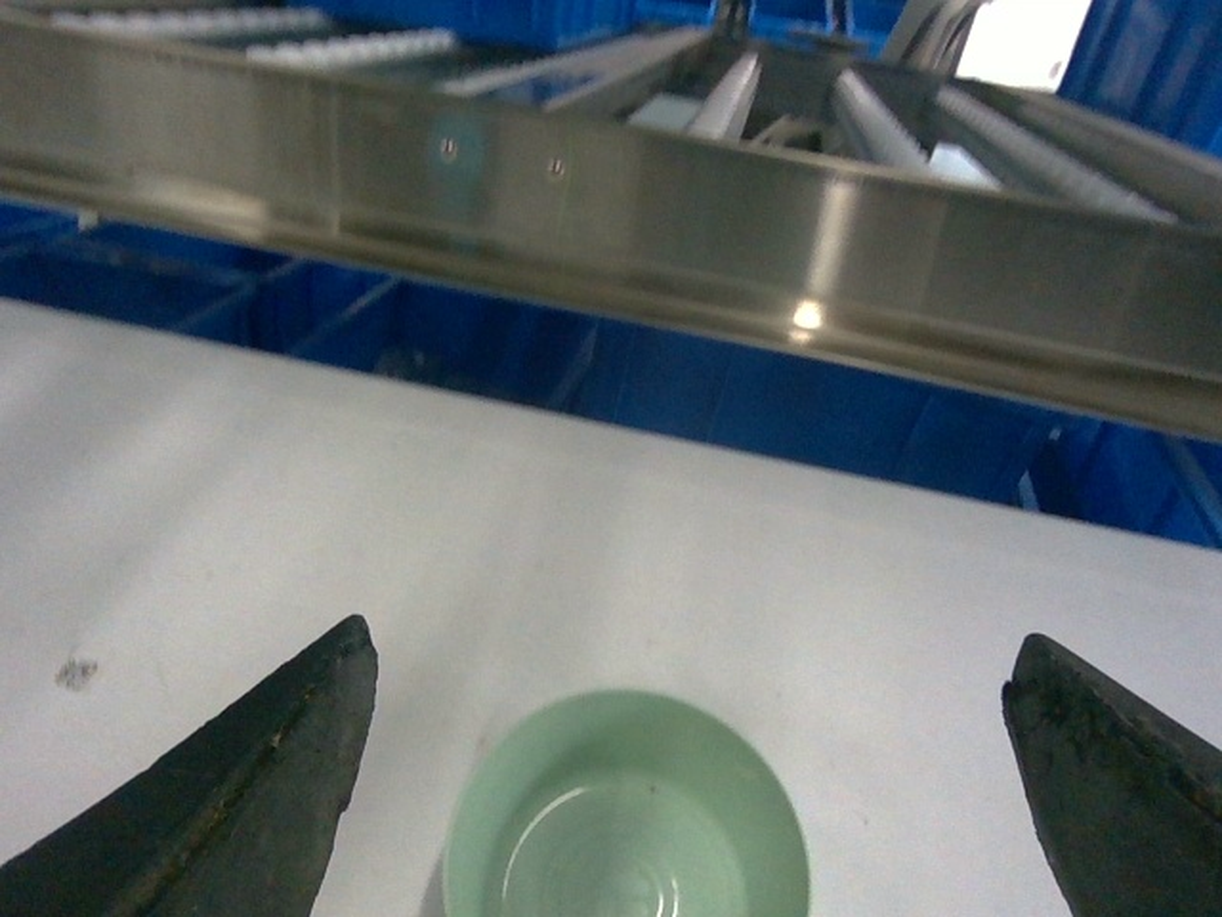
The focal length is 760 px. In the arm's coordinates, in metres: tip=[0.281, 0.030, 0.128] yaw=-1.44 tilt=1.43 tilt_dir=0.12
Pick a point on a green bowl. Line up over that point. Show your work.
Green bowl: at (629, 812)
Spot straight below the gripper: below the image
Gap right in the image ≈ 0.010 m
Gap up in the image ≈ 0.087 m
Image right, in the arm's axes = (cos(yaw), sin(yaw)) = (cos(-1.44), sin(-1.44)) = (0.130, -0.991)
Image up, in the arm's axes = (-sin(yaw), cos(yaw)) = (0.991, 0.130)
Move = gap right × image right + gap up × image up = 0.010 × (0.130, -0.991) + 0.087 × (0.991, 0.130) = (0.088, 0.001) m
New position = tip + move = (0.281, 0.030) + (0.088, 0.001) = (0.369, 0.031) m
Distance to move = √(0.088² + 0.001²) = 0.088 m
Lined up before the move (within 0.02 m)? 0.088 ≥ 0.02, so no
